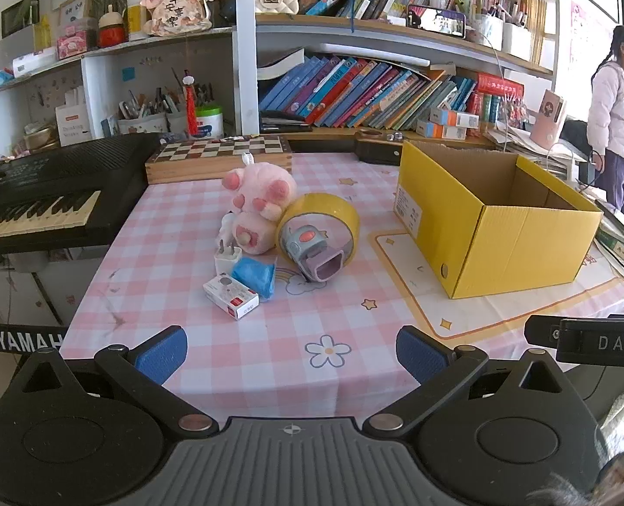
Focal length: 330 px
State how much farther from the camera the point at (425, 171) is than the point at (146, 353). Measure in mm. 296
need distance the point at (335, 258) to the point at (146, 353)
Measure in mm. 258
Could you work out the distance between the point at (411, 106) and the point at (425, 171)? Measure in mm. 524
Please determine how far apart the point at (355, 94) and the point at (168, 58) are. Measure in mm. 570
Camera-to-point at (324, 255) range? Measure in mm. 329
